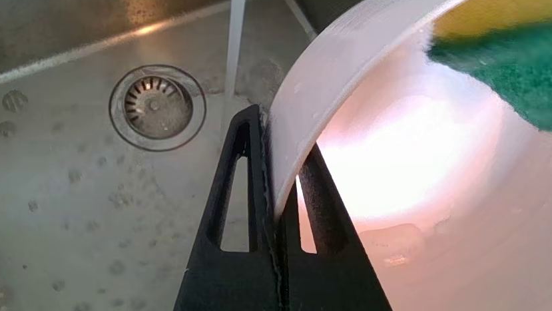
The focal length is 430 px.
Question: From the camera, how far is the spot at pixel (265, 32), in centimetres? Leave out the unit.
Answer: 56.4

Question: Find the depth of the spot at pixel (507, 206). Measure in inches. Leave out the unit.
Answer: 8.0

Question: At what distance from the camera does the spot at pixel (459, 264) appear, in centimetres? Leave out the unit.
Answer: 20.2

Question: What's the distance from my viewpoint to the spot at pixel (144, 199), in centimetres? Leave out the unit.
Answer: 47.2

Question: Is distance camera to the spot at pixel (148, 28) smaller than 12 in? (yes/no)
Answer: No.

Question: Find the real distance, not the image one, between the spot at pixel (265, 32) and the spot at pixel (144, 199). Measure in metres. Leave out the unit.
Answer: 0.264

